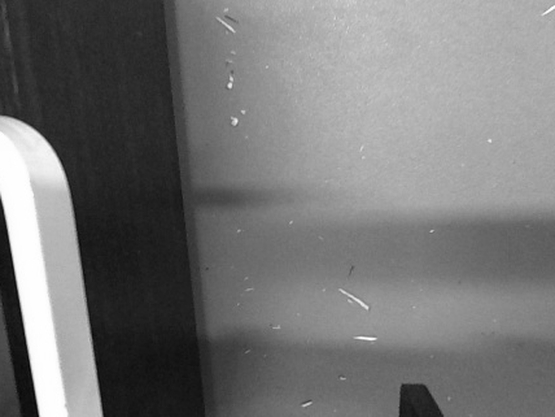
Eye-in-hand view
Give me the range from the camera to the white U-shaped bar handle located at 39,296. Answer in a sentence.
The white U-shaped bar handle located at 39,296 has a depth from the camera of 11.0 cm.

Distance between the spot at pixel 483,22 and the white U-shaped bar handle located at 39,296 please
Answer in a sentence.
The distance from the spot at pixel 483,22 to the white U-shaped bar handle located at 39,296 is 19.5 cm.

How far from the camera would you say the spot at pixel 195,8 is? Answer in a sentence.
From the lens, the spot at pixel 195,8 is about 24.2 cm away.

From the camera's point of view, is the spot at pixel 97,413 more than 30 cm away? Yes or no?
no

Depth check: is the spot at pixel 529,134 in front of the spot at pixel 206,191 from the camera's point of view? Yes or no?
yes

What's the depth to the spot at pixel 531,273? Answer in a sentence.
From where the picture was taken, the spot at pixel 531,273 is about 22.1 cm away.

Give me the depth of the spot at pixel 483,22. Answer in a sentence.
The camera's distance to the spot at pixel 483,22 comes out to 20.9 cm.

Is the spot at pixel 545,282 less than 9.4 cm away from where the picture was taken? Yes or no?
no

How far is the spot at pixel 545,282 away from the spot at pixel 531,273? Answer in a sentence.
The spot at pixel 531,273 lies at a distance from the spot at pixel 545,282 of about 0.7 cm.

